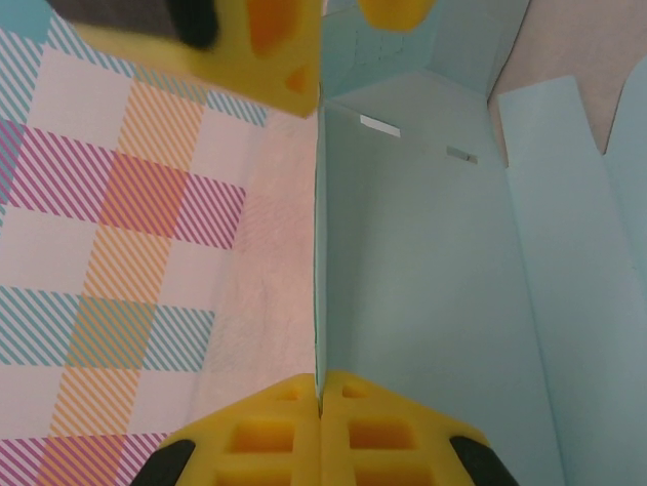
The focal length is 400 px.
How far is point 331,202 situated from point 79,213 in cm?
43.4

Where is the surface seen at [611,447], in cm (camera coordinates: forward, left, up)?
(14.8, -10.6, -7.5)

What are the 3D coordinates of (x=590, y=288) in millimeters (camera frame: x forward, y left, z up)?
(167, -111, -19)

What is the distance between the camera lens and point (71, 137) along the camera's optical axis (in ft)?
1.46

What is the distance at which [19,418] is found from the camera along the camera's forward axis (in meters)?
0.46

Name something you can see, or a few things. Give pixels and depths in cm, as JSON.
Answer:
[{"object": "upright panel", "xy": [426, 282], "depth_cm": 14.4}]

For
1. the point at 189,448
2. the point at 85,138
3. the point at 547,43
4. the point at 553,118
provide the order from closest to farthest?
the point at 189,448, the point at 553,118, the point at 547,43, the point at 85,138

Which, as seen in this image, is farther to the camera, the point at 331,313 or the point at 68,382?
the point at 68,382

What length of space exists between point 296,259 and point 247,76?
1.114ft

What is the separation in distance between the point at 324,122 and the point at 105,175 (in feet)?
1.37

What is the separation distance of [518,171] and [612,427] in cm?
11.7

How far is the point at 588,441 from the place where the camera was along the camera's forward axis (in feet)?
0.50

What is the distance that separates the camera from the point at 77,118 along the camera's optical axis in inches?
17.56

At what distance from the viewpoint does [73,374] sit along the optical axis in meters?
0.48

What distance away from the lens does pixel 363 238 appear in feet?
0.45

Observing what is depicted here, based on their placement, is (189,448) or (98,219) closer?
(189,448)

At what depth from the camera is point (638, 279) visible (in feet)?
0.52

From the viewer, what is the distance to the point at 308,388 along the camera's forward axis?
81 millimetres
